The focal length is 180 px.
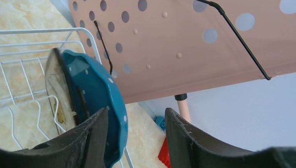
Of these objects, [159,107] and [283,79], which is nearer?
[283,79]

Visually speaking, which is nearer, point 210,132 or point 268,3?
point 268,3

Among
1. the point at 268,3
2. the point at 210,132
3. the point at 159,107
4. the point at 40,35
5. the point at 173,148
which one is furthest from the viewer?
the point at 159,107

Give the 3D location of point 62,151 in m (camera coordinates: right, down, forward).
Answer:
(-0.030, 0.023, 0.060)

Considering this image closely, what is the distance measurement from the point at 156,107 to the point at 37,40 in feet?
1.168

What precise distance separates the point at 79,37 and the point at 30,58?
0.397 ft

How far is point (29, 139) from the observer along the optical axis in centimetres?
30.9

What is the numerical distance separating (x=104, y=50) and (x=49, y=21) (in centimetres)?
13.7

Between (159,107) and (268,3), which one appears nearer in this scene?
(268,3)

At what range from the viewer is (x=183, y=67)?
0.913 ft

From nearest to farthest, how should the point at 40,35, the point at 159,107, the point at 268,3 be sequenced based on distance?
1. the point at 268,3
2. the point at 40,35
3. the point at 159,107

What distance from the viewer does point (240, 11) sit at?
8.36 inches

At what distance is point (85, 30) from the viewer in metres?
0.317

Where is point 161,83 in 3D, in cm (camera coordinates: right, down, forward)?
(2.2, -0.1, 31.4)

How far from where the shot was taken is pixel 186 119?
36.4 centimetres

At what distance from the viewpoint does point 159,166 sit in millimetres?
531

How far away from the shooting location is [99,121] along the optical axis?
4.29 inches

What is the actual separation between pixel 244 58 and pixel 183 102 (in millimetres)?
150

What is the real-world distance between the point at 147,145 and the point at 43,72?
33.3 centimetres

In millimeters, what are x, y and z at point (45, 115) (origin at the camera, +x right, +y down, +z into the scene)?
(-199, 61, 336)

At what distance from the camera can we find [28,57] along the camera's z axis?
0.332 m

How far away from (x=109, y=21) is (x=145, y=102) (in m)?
0.279

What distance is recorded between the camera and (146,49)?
31.0 cm
